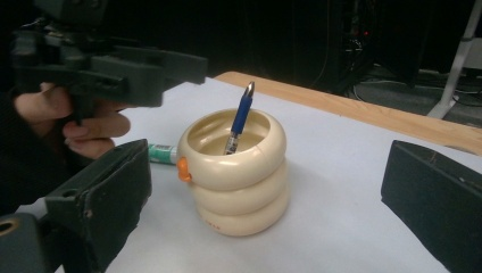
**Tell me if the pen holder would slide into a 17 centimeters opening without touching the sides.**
yes

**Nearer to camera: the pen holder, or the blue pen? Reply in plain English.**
Measured from the camera, the closer of the pen holder and the blue pen is the pen holder.

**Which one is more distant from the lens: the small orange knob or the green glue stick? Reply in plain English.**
Of the small orange knob and the green glue stick, the one with the larger depth is the green glue stick.

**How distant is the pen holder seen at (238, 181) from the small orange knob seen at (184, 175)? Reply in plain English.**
Straight-line distance, the small orange knob seen at (184, 175) to the pen holder seen at (238, 181): 4.6 centimeters.

